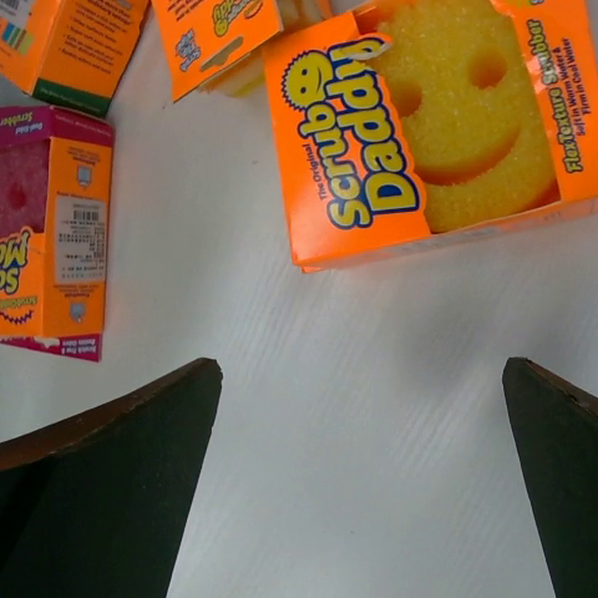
**Question:** After flipping this image so top swaps with bottom, is the orange pack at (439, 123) on the left or right?
**Answer:** Right.

**Question:** Which way should the camera pan to push the orange pack further from the centre of the view, right or left?
**Answer:** Left.

